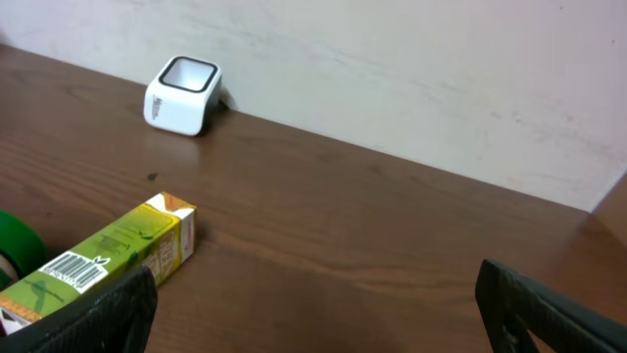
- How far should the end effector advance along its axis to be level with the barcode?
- For the fingertips to be even with the barcode, the arm must advance 7.9 centimetres.
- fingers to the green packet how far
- The green packet is located 17.9 centimetres from the end effector's fingertips.
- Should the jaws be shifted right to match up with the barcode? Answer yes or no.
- No
